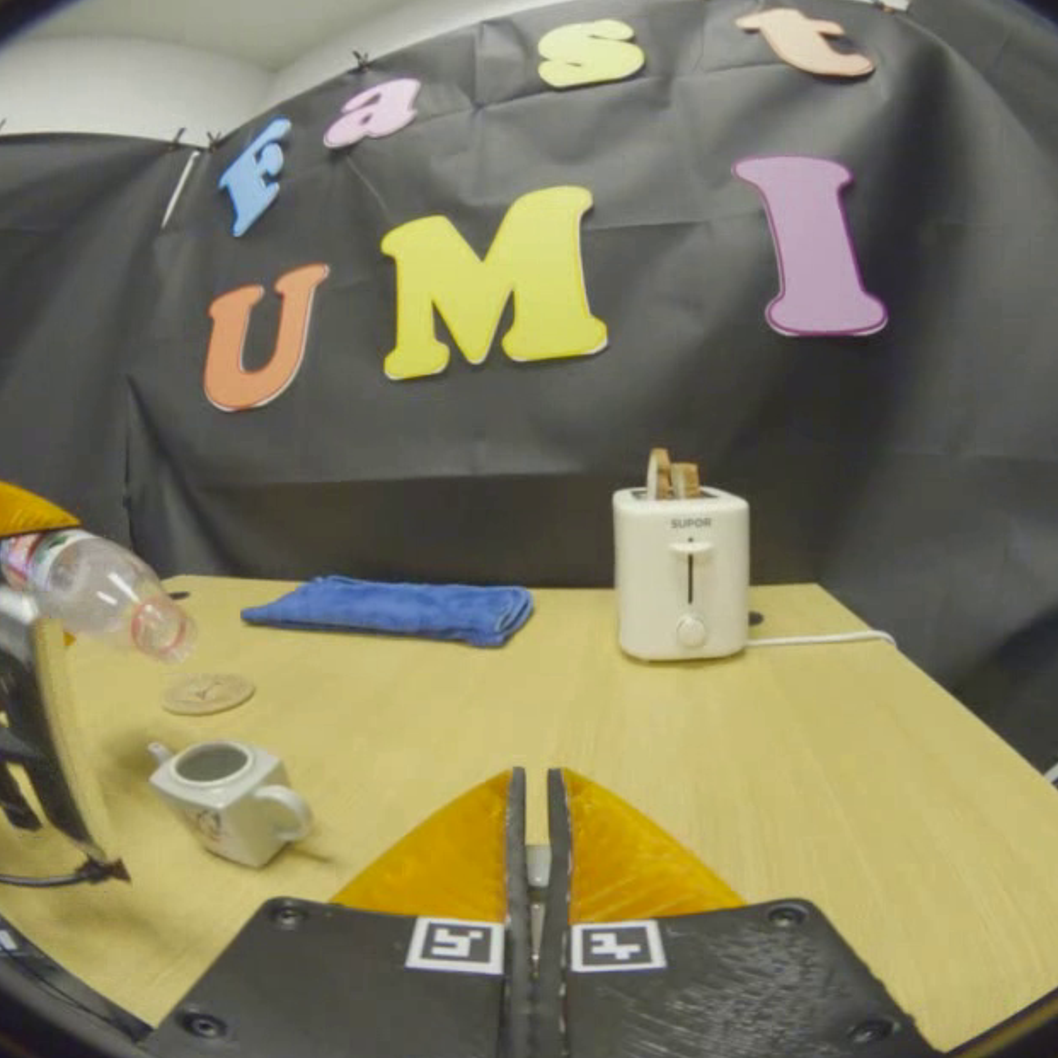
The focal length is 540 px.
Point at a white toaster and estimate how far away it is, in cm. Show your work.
Location: (678, 569)
Edges: (615, 575), (746, 572)
Apparent span = √((746 - 615)² + (575 - 572)²) = 131 px
Actual span ≈ 11.5 cm
Depth = focal length · actual span / apparent span = 540 · 11.5 / 131 = 47.4 cm
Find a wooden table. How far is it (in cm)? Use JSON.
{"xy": [815, 764], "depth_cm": 27.6}
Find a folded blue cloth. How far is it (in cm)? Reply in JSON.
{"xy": [391, 610], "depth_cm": 59.7}
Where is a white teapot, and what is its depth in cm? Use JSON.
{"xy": [225, 798], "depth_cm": 18.3}
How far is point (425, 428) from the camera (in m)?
0.75
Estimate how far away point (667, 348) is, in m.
0.60
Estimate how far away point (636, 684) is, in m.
0.43
